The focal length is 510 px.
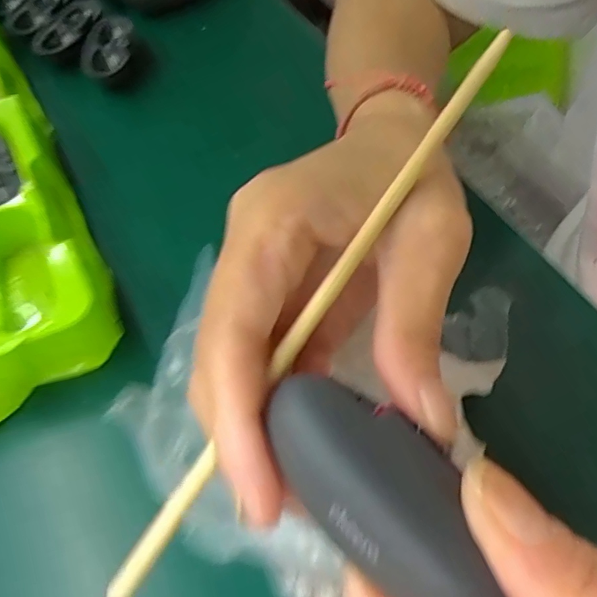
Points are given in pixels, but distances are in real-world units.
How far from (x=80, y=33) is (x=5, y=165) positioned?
0.138m

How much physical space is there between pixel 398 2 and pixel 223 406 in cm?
25.9

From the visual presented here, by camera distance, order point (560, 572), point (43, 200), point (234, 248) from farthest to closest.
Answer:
point (43, 200), point (234, 248), point (560, 572)

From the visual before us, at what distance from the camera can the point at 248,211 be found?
0.449 ft

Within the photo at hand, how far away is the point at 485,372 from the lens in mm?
191

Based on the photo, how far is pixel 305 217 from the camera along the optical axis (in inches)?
5.37

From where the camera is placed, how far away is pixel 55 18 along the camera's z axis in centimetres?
35.2

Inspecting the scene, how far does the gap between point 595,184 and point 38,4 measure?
376 millimetres

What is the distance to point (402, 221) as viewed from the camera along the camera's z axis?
143 mm

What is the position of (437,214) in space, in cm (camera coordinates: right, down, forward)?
(3.9, -2.3, 14.1)

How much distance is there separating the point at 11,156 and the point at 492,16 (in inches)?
10.48

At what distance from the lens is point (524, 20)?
28.6 cm

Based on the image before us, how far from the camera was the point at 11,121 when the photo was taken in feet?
0.872

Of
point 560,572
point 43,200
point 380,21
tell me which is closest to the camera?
point 560,572

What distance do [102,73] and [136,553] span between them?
297 mm

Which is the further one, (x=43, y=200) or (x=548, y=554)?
(x=43, y=200)

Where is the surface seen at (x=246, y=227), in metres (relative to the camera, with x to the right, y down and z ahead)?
(-0.014, -0.019, 0.136)

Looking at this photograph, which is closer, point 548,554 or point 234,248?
point 548,554

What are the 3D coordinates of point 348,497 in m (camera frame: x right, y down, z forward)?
(0.011, 0.041, 0.105)

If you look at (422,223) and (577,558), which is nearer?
(577,558)

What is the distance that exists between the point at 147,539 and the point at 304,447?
47 mm

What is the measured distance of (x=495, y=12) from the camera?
0.284m

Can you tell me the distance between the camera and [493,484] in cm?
10.6
